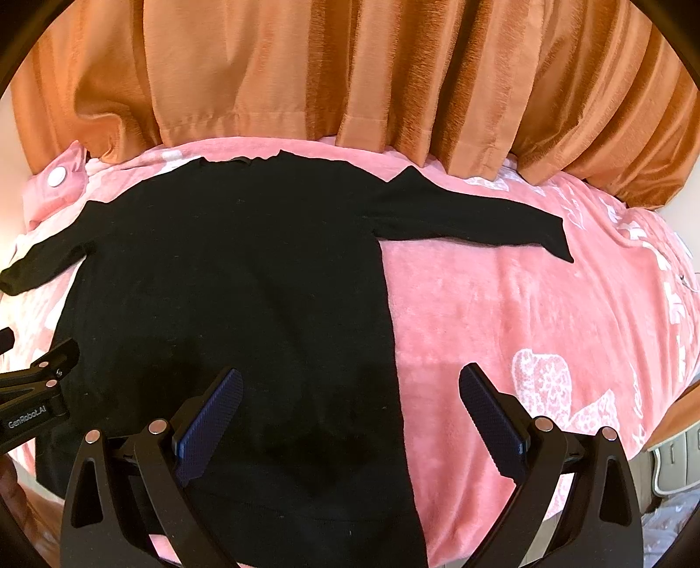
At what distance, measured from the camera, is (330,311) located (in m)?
0.24

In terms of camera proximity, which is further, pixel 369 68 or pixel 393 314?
pixel 369 68

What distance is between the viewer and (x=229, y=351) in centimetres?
20.2

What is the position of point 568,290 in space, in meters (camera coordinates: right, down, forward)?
(0.318, 0.003, 0.295)

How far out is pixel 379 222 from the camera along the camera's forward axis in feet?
1.04

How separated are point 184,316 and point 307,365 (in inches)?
4.95

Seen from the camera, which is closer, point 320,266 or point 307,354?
point 307,354

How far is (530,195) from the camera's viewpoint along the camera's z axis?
1.420 ft

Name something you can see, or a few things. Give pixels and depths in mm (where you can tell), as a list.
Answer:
- power strip (676,459)
- blanket (547,315): 266 mm

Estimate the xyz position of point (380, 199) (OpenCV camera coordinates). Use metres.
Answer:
(0.041, -0.119, 0.346)

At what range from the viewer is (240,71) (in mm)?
304

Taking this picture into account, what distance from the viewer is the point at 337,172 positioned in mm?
379

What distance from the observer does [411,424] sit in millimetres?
186

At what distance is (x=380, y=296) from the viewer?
0.821 feet

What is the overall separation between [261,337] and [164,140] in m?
0.47

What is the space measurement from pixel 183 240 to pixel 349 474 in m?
0.30

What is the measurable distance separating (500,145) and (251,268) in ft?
1.49

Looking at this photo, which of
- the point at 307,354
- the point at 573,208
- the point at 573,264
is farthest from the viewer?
the point at 573,208
